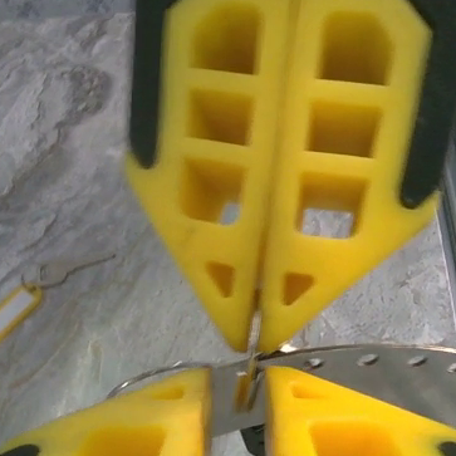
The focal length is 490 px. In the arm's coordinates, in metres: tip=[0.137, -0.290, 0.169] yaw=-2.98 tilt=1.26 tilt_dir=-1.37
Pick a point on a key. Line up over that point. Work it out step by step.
Key: at (10, 310)
Spot straight below the gripper: (235, 396)
Gap right in the image ≈ -0.164 m
Gap up in the image ≈ 0.138 m
Image right, in the arm's axes = (cos(yaw), sin(yaw)) = (cos(-2.98), sin(-2.98)) = (-0.987, -0.161)
Image up, in the arm's axes = (-sin(yaw), cos(yaw)) = (0.161, -0.987)
Move = gap right · image right + gap up · image up = -0.164 · (-0.987, -0.161) + 0.138 · (0.161, -0.987) = (0.184, -0.110) m
New position = tip + move = (0.137, -0.290) + (0.184, -0.110) = (0.321, -0.400) m
Length of the move = √(0.184² + (-0.110)²) = 0.214 m
Lined up before moving (within 0.02 m)? 0.214 ≥ 0.02, so no
